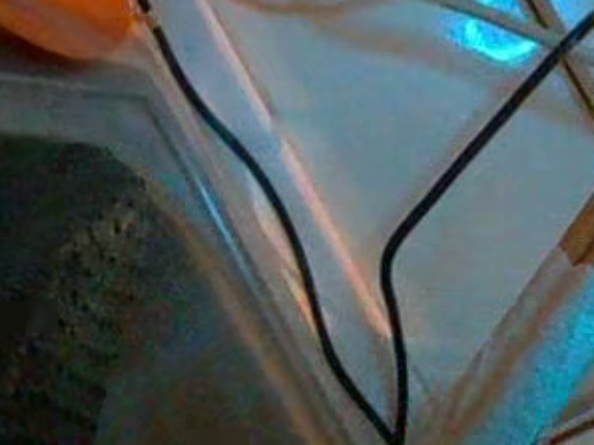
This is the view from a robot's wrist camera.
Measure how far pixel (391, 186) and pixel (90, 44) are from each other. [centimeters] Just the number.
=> 21.3
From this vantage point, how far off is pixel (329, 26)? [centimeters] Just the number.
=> 46.2
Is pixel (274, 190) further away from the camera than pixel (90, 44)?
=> Yes.
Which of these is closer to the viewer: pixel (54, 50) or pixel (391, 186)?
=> pixel (54, 50)
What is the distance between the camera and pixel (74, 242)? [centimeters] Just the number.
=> 7.8
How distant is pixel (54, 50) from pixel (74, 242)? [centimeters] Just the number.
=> 22.5
